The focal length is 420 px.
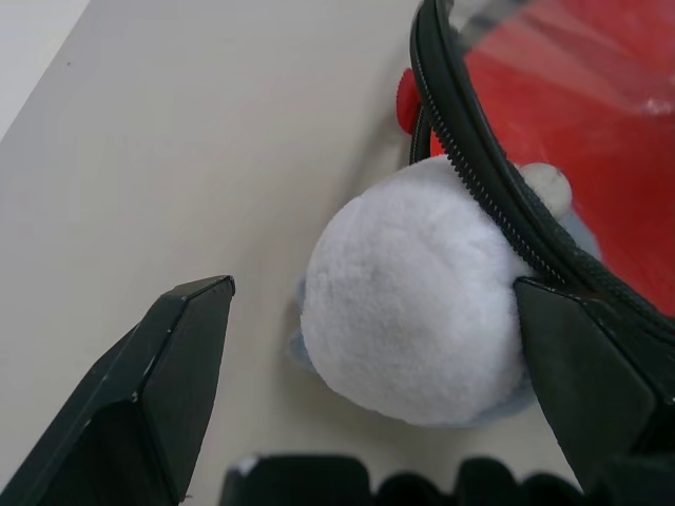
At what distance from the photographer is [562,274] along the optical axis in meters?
0.09

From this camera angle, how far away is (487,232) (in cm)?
9.4

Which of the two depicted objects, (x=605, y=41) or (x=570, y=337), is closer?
(x=570, y=337)

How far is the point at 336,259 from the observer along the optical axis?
10.4 centimetres

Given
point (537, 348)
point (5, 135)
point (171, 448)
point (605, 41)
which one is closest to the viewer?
point (171, 448)

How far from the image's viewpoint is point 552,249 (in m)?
0.09

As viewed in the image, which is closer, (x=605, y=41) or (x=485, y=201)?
(x=485, y=201)

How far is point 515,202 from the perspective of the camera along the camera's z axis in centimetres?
9.2

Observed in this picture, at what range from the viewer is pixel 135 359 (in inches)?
2.48

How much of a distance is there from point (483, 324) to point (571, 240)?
27 millimetres

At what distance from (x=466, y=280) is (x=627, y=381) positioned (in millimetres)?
36

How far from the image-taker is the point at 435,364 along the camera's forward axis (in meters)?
0.10

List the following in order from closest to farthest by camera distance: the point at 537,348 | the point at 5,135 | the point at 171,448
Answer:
the point at 171,448 < the point at 537,348 < the point at 5,135

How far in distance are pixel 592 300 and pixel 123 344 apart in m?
0.08

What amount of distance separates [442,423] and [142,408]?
0.07 meters

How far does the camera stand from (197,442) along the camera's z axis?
2.97 inches

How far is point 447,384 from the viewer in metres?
0.10

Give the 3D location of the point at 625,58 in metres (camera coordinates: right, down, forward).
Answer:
(0.114, -0.079, 0.164)

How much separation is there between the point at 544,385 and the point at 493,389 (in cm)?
1.2

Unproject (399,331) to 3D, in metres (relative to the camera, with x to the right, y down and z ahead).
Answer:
(0.014, 0.018, 0.098)

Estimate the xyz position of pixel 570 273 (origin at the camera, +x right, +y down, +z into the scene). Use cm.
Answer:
(4.9, 0.4, 8.9)

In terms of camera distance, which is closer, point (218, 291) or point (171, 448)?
point (171, 448)
